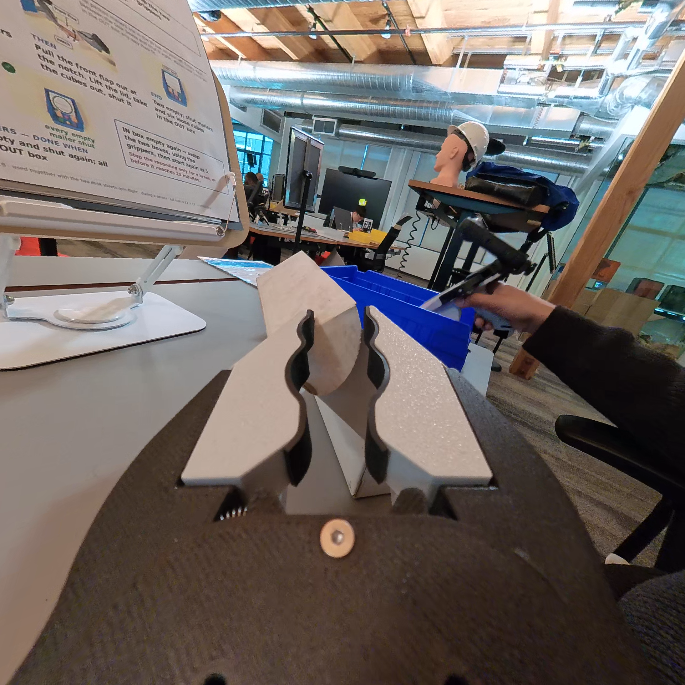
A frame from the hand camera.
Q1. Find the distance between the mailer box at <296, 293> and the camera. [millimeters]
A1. 172 mm

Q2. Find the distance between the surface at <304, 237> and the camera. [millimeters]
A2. 2778 mm

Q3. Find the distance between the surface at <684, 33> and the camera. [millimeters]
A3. 2338 mm

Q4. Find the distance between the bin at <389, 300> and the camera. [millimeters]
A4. 447 mm

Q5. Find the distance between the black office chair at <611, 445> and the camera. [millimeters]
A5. 343 mm

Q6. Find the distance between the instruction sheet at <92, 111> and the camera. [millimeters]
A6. 253 mm

